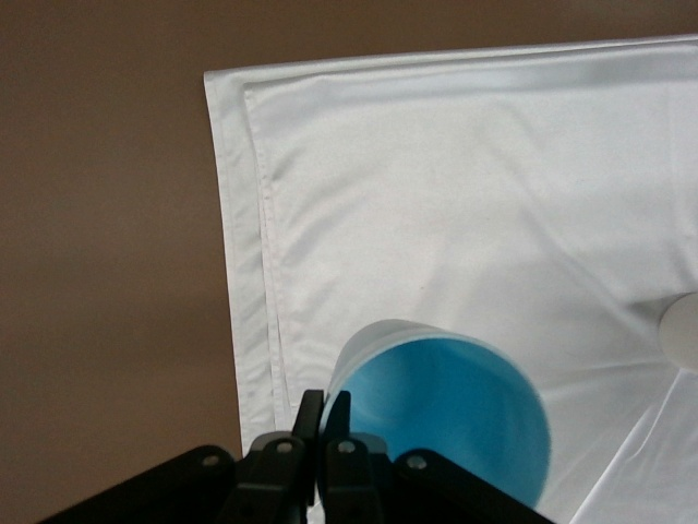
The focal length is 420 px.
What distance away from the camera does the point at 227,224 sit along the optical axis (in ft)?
1.507

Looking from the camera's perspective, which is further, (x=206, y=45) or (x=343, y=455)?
(x=206, y=45)

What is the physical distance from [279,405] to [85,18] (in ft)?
1.516

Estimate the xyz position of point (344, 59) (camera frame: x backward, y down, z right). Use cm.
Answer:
(-43.3, -21.3, -0.9)

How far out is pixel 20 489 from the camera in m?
0.503

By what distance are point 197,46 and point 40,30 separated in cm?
16.3

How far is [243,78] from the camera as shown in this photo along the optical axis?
433 millimetres

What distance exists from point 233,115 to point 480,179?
26.9 cm

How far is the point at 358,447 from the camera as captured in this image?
119 millimetres

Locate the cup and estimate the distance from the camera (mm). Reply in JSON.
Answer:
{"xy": [457, 409], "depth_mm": 197}

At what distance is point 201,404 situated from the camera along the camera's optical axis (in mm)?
489

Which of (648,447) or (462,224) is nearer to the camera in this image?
(462,224)

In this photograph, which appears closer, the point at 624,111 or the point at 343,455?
the point at 343,455

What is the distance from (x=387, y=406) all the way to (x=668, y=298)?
42.1 centimetres

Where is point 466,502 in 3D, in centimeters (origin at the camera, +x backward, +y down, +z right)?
(-9.4, 5.3, 2.5)

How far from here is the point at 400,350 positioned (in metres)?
0.219

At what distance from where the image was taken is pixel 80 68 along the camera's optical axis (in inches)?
17.32

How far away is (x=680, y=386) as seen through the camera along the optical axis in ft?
1.579
